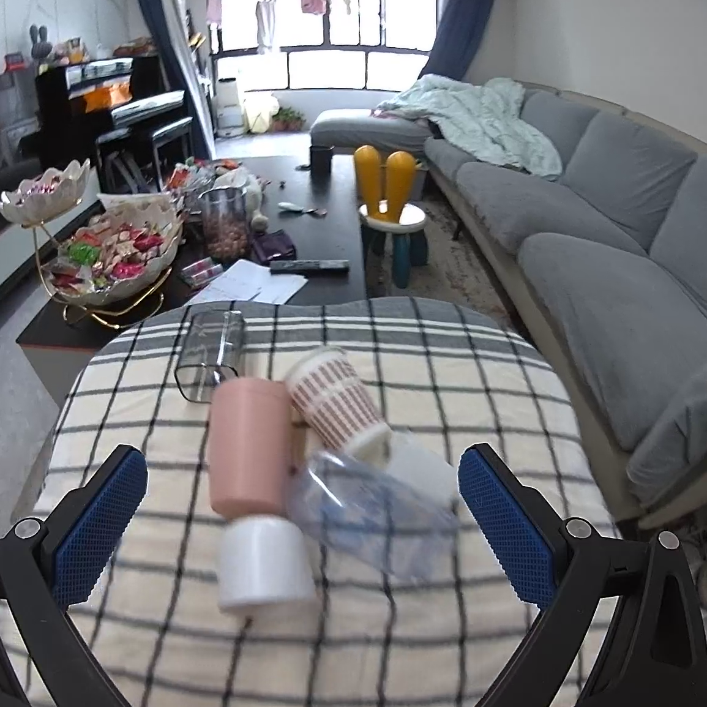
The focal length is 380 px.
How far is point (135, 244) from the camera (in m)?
0.661
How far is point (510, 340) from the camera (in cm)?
44.1
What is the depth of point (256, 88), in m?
3.796
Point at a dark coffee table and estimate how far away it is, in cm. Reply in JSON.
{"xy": [333, 213], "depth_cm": 99.3}
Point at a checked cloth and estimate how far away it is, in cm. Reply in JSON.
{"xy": [174, 622], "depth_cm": 21.9}
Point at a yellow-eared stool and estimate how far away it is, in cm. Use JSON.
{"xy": [384, 228], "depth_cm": 129.0}
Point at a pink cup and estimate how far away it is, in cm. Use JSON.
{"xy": [245, 448], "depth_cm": 28.0}
